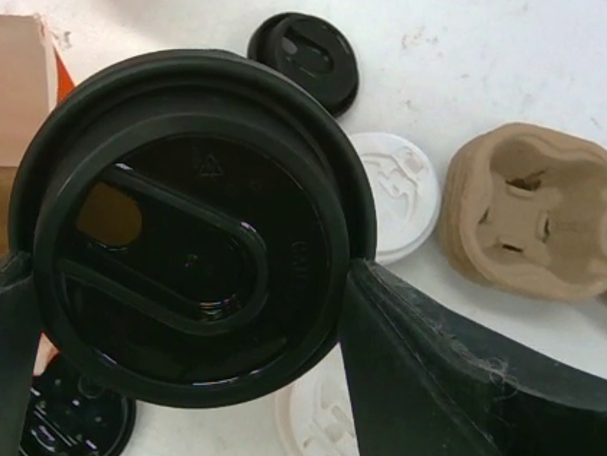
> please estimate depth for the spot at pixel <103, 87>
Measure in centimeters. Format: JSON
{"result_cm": 12.8}
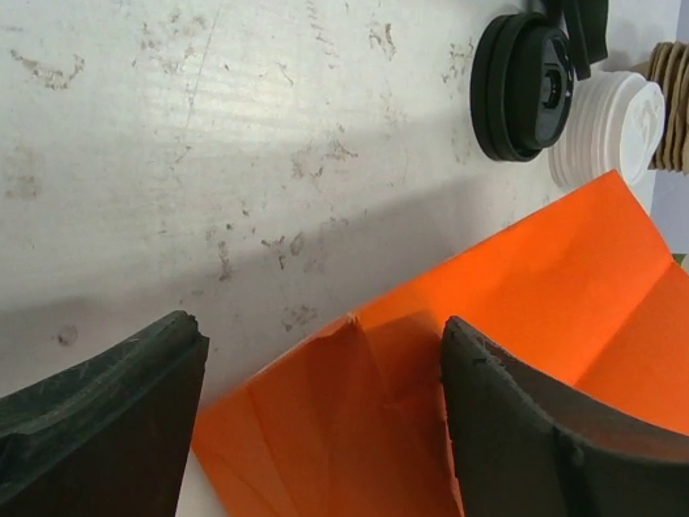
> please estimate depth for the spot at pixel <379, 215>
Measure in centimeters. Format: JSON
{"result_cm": 28.3}
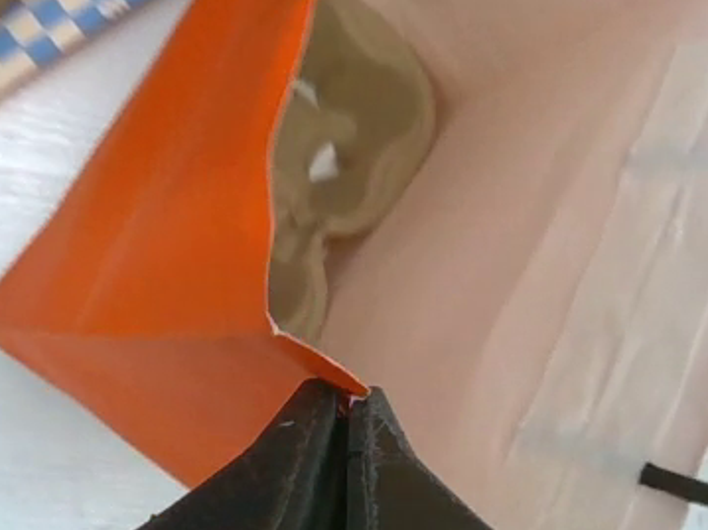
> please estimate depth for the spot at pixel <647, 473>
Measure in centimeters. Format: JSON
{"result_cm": 19.5}
